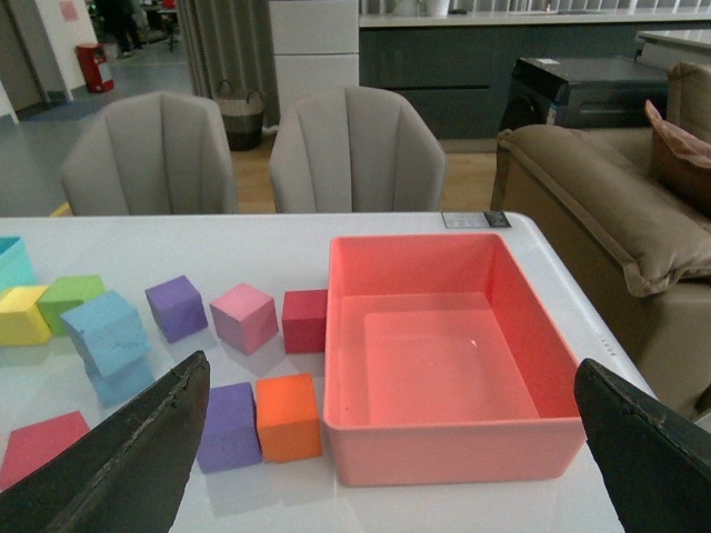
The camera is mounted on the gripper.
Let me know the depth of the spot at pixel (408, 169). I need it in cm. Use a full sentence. The spot at pixel (408, 169) has a depth from the camera of 119.9 centimeters.
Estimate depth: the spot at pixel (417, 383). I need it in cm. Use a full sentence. The distance from the camera to the spot at pixel (417, 383) is 52.3 centimeters.
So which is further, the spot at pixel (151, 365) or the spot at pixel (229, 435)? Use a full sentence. Comparing the spot at pixel (229, 435) and the spot at pixel (151, 365), the more distant object is the spot at pixel (151, 365).
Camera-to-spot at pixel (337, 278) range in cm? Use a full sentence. The depth of the spot at pixel (337, 278) is 60.4 centimeters.
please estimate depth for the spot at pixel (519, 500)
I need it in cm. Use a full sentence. The spot at pixel (519, 500) lies at roughly 40.6 centimeters from the camera.
